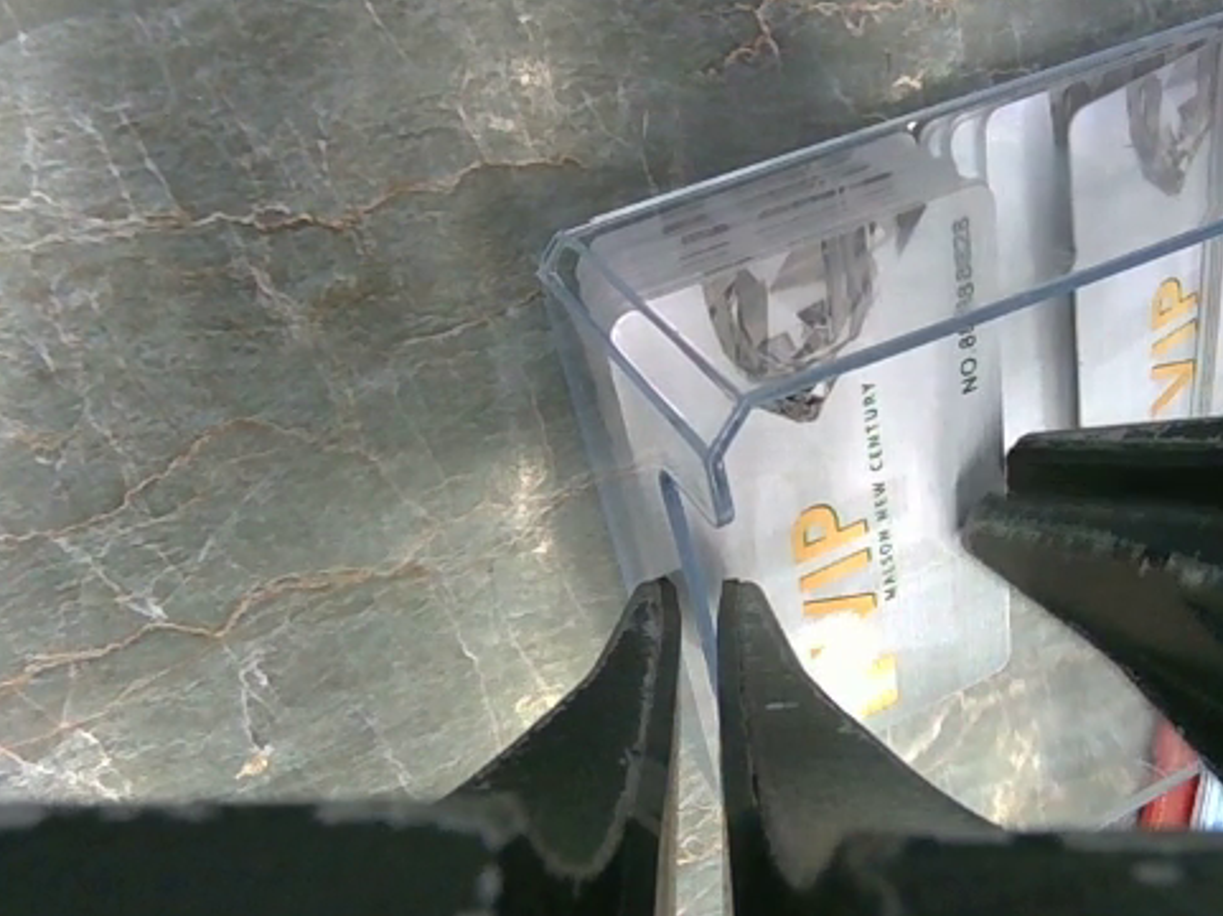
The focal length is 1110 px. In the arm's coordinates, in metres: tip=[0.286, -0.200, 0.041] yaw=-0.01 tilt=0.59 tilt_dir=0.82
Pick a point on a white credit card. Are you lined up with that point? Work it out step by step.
White credit card: pixel (1137, 133)
Spot straight below the gripper: (635, 523)
Offset right in the image ≈ 0.083 m
Offset up in the image ≈ 0.054 m
Image right, in the arm's axes = (cos(yaw), sin(yaw)) = (cos(-0.01), sin(-0.01)) = (1.000, -0.010)
Image up, in the arm's axes = (-sin(yaw), cos(yaw)) = (0.010, 1.000)
Move = offset right × image right + offset up × image up = 0.083 × (1.000, -0.010) + 0.054 × (0.010, 1.000) = (0.084, 0.053) m
Target = tip + move = (0.286, -0.200) + (0.084, 0.053) = (0.370, -0.147) m
Distance to move = √(0.084² + 0.053²) = 0.099 m
Lined up (within 0.02 m)? 0.099 ≥ 0.02, so no
